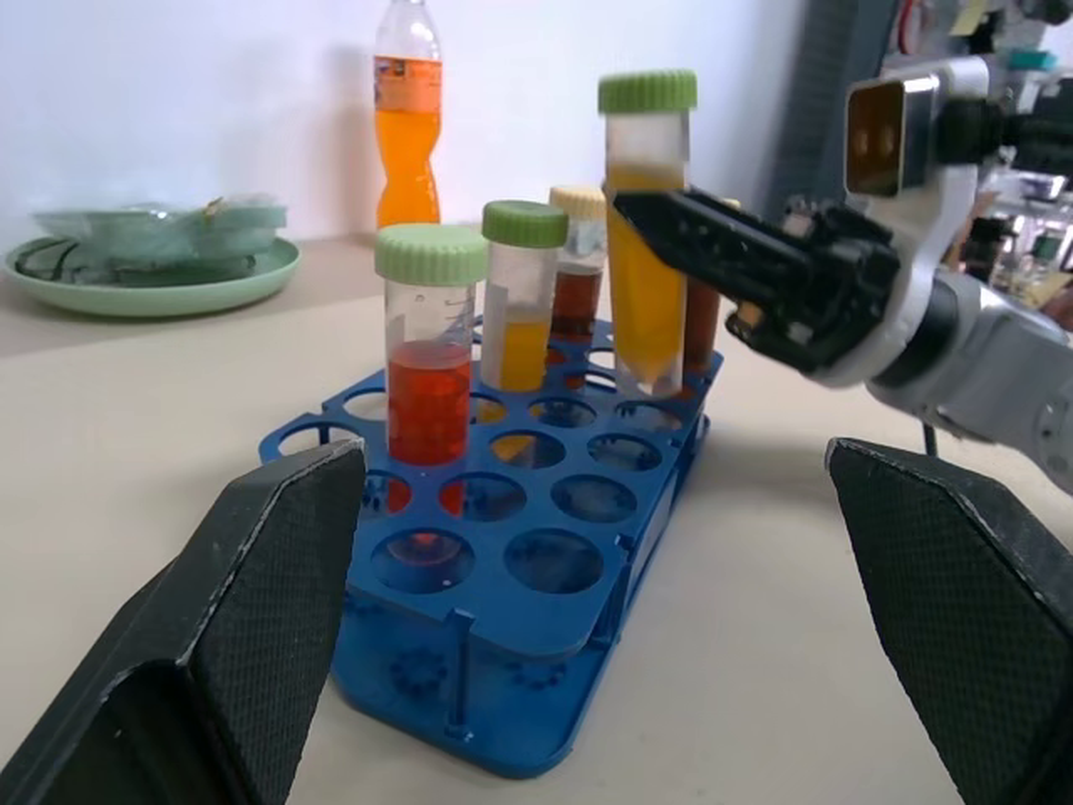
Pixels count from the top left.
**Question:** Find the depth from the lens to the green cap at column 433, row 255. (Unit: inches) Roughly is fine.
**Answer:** 7 in

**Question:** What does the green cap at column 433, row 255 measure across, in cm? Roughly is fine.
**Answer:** 3 cm

